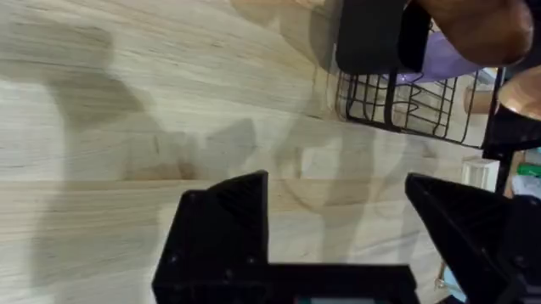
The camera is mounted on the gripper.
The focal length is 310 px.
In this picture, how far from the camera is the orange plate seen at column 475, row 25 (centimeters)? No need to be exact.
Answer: Around 27 centimeters.
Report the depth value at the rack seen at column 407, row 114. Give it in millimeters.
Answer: Around 606 millimeters.
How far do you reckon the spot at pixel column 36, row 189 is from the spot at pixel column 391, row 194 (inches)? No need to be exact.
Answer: Around 22 inches.
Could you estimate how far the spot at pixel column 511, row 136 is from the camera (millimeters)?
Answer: Around 1470 millimeters.
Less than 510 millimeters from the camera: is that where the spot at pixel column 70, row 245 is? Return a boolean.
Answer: True
